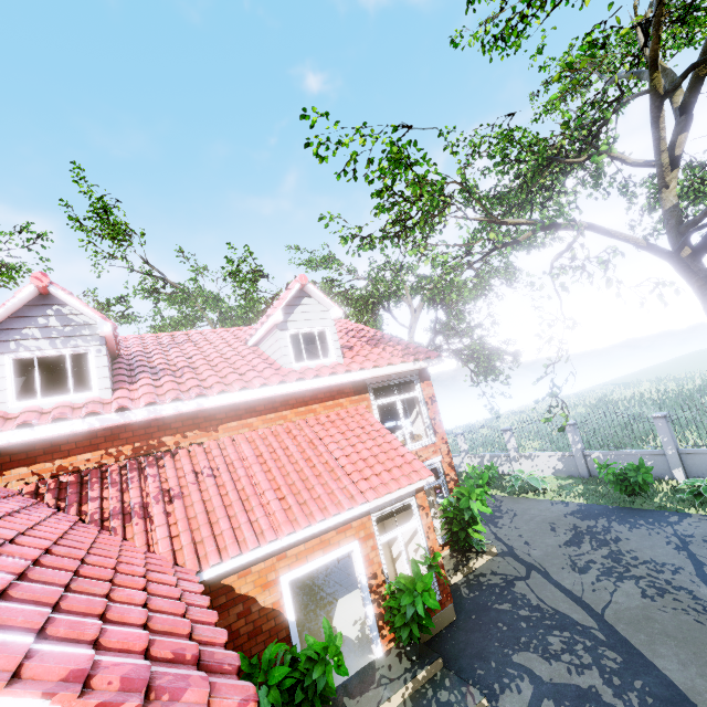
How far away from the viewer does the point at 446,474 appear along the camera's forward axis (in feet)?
39.2

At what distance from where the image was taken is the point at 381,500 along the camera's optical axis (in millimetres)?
7820

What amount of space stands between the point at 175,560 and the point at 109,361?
507 centimetres

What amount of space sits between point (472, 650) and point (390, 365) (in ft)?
23.7

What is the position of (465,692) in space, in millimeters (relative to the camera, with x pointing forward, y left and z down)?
(6121, -1942, 5863)

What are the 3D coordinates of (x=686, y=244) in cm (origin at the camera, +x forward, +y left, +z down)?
(947, -892, -291)

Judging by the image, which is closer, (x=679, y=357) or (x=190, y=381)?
(x=190, y=381)

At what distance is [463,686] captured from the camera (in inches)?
246

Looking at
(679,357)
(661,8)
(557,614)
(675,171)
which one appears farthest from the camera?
(679,357)

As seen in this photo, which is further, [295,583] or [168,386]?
[295,583]

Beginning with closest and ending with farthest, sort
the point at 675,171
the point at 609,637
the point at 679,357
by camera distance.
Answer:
the point at 609,637, the point at 675,171, the point at 679,357

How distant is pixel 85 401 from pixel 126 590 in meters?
5.03

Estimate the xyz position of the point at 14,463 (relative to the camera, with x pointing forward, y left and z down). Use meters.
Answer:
(6.77, 6.49, 2.11)

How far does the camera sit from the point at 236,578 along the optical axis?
6312 mm

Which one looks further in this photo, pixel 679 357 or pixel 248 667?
pixel 679 357

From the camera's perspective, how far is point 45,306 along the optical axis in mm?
7621

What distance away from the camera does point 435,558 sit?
24.2 feet

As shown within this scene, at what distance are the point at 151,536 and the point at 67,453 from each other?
107 inches

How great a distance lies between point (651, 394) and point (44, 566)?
36.4 m

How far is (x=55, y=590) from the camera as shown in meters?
3.13

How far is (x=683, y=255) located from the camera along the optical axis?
404 inches

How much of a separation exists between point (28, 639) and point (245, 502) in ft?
16.5

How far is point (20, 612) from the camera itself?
8.52 ft
